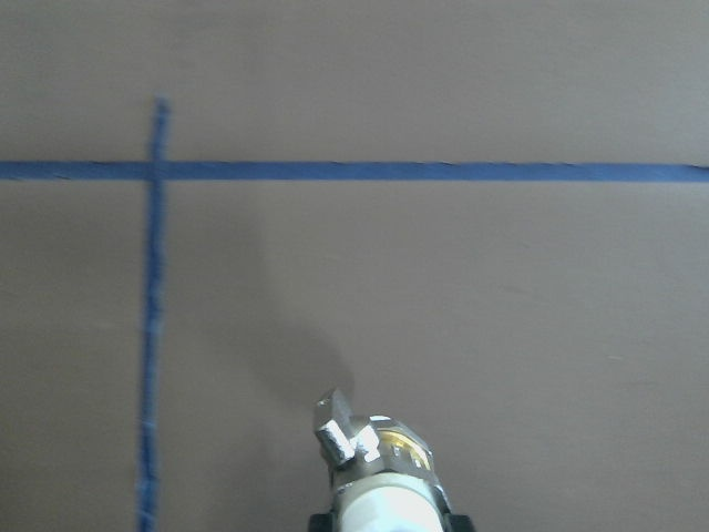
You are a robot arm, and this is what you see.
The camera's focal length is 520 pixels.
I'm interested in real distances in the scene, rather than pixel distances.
### Please estimate how far the spot at (470, 259) lies from the spot at (62, 133). Round it. Don't use digits.
Twenty-two centimetres

### What's the camera depth reading for the spot at (403, 49)? Round it. Don't use digits.
Twenty-seven centimetres

### Work out how far the spot at (22, 119) is from the camera's viewpoint. Round it. Don't use digits.
Twenty-six centimetres

### What's the camera depth reading for the spot at (34, 418)? Round it. Don't use digits.
Twenty-six centimetres

### If I'm looking through this camera, how far away is the spot at (470, 257)? Round it. Don't use digits.
Twenty-seven centimetres

